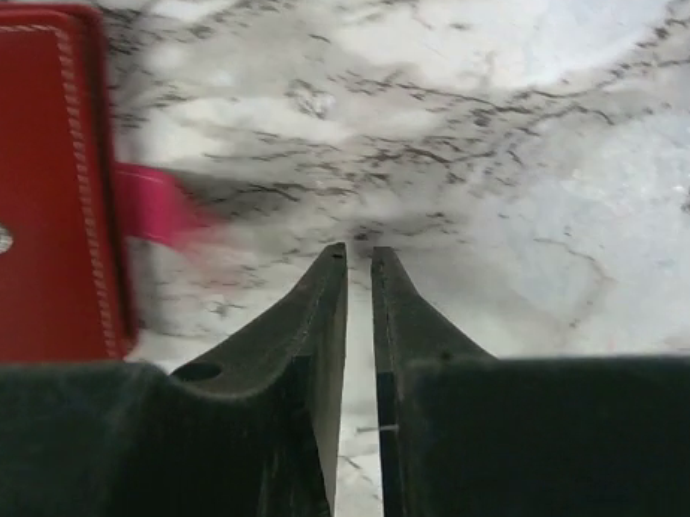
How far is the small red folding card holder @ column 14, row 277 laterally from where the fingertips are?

Left: 0.089 m.

